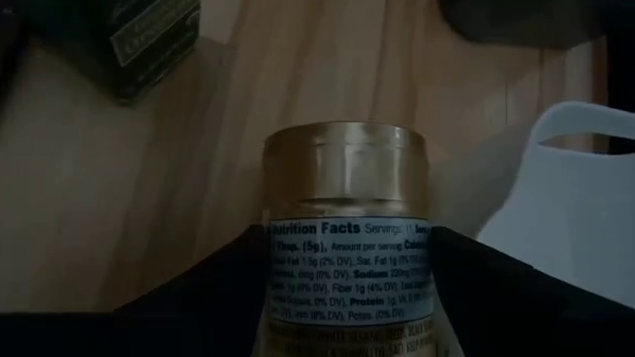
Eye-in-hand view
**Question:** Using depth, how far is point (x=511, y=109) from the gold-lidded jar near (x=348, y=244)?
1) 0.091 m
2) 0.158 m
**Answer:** 2

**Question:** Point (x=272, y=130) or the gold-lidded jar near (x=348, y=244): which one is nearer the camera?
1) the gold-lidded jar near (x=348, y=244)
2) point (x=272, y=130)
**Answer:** 1

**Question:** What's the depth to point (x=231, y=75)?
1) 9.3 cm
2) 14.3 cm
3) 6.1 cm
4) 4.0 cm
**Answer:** 2

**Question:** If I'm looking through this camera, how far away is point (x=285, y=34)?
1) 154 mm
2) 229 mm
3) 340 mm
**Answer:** 1

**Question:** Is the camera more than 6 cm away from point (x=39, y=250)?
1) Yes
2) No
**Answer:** 1

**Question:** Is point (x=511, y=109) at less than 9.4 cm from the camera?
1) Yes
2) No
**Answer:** 2

